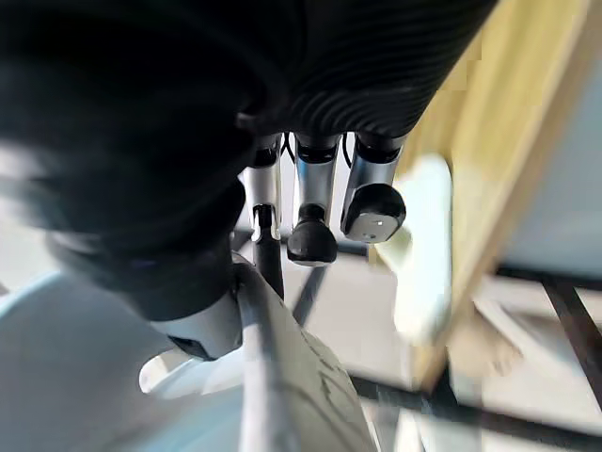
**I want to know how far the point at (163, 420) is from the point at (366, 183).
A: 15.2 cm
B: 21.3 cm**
A: 15.2 cm

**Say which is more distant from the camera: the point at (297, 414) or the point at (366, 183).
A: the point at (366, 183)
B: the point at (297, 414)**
A: the point at (366, 183)

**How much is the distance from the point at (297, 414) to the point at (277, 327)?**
2.4 cm

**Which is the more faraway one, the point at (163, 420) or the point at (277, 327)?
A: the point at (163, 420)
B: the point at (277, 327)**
A: the point at (163, 420)

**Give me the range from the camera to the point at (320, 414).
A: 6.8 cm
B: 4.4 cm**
A: 6.8 cm

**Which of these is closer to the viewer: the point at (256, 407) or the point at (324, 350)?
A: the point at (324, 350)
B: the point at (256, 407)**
B: the point at (256, 407)

